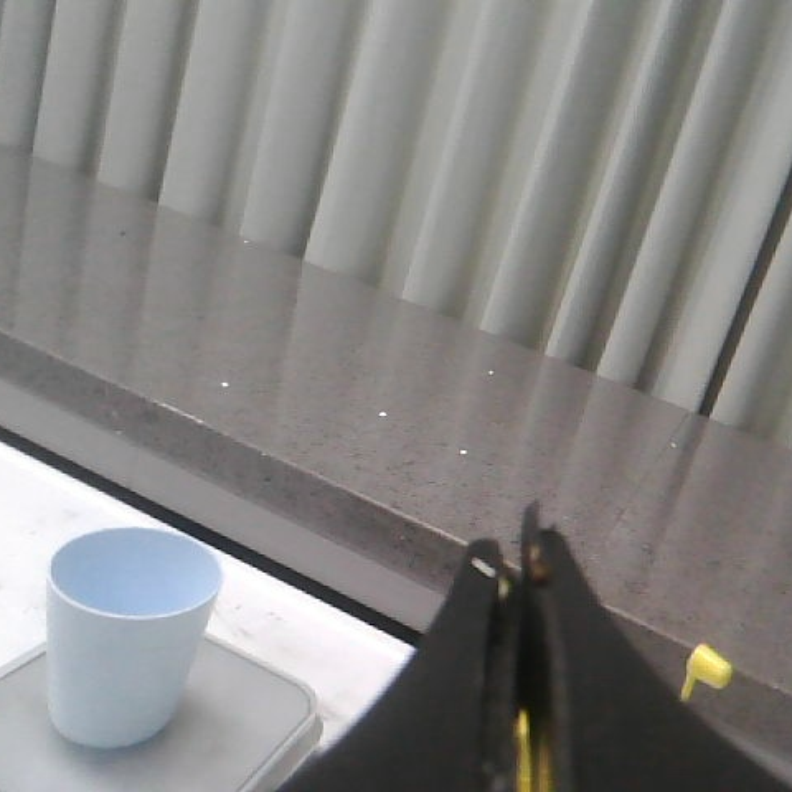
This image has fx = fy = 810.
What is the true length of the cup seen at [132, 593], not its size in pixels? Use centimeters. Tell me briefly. Probably 9.9 centimetres.
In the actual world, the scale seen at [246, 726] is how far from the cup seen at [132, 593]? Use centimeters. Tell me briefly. It's about 9.2 centimetres.
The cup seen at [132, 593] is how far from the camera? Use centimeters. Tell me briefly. That's 40.1 centimetres.
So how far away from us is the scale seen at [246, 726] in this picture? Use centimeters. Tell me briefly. The depth is 42.2 centimetres.
